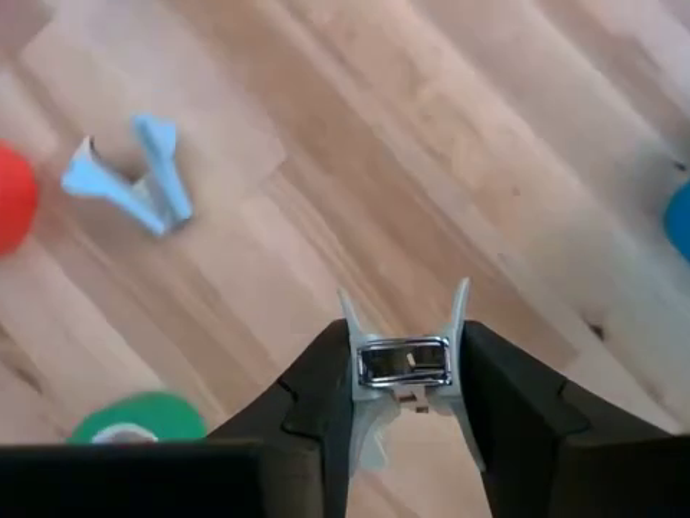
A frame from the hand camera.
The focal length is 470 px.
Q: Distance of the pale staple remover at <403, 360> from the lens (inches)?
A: I'd say 4 inches.
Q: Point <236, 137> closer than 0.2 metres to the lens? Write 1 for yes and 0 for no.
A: 0
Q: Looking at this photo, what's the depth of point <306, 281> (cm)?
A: Close to 24 centimetres.
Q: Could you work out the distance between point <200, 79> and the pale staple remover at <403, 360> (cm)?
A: 21 centimetres
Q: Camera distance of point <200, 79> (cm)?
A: The depth is 24 centimetres.
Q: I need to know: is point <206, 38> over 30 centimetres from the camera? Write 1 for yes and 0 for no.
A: 0
